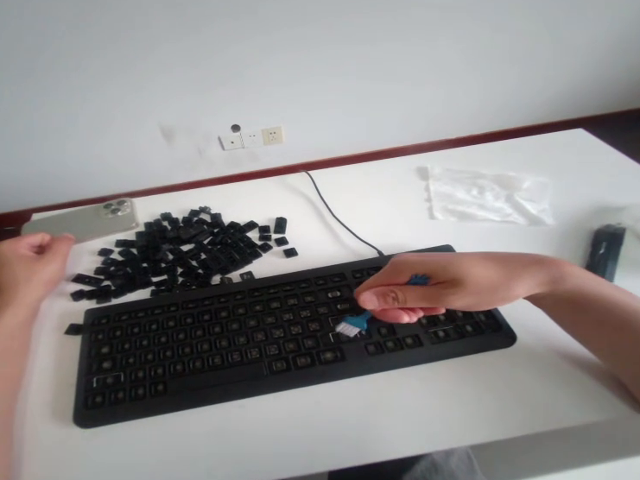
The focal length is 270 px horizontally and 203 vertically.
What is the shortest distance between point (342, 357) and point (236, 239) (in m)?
0.222

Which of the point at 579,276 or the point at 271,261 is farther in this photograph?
the point at 271,261

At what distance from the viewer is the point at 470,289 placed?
20.0 centimetres

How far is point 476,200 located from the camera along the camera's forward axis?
1.318ft

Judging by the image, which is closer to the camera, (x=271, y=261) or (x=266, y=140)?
(x=271, y=261)

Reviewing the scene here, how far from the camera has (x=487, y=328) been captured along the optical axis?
0.279 meters

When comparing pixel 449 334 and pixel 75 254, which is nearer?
pixel 449 334

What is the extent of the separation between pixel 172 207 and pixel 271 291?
0.236 metres

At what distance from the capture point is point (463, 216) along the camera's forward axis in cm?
38.1

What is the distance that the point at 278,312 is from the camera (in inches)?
10.73

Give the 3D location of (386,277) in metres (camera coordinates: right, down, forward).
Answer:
(0.052, 0.041, 0.220)

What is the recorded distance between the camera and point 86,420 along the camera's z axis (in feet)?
0.663

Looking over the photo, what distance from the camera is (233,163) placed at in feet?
3.814

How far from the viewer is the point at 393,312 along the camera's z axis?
8.61 inches

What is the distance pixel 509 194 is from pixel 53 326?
0.619 m

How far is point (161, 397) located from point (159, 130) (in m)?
1.191

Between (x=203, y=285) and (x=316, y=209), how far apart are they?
20.1cm

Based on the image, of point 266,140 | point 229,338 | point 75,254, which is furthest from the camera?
point 266,140

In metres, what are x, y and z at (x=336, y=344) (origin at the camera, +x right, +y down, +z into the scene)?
(0.015, 0.135, 0.256)

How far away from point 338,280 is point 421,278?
0.351 ft

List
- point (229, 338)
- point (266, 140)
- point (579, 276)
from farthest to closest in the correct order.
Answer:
point (266, 140), point (229, 338), point (579, 276)

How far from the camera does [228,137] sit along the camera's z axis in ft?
3.629

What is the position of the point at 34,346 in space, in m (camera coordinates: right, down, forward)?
(-0.317, 0.157, 0.248)
